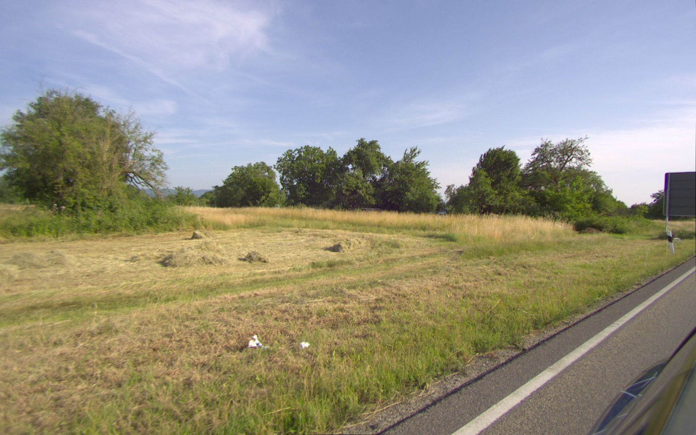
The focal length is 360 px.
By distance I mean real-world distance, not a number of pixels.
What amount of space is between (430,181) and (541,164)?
46.8ft

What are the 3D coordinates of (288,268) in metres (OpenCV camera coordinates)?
(-1.70, 1.65, 11.17)

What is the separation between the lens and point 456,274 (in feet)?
32.4

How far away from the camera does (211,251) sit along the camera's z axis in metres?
12.8

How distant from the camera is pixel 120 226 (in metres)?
19.1

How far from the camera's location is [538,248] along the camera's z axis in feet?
53.2

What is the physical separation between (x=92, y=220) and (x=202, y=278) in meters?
12.6

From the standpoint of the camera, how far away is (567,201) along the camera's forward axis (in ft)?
129

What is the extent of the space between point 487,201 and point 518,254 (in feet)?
82.0

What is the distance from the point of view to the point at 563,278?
866cm

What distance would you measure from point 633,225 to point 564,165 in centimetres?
1371

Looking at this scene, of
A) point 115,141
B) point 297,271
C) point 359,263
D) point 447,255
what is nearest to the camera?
point 297,271

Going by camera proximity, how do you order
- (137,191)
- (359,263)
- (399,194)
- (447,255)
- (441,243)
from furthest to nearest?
(399,194) → (137,191) → (441,243) → (447,255) → (359,263)

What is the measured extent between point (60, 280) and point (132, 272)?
1563mm

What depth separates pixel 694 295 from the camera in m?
6.79

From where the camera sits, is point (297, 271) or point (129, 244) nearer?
point (297, 271)

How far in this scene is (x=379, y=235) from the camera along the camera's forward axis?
66.4 ft

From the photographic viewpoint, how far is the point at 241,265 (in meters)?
11.6

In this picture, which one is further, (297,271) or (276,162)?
(276,162)

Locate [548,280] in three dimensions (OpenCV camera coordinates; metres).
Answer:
(4.70, 1.47, 8.24)

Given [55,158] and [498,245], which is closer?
[498,245]

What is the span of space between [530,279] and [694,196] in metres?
29.4

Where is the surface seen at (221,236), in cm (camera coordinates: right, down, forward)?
(-662, 123, 1951)
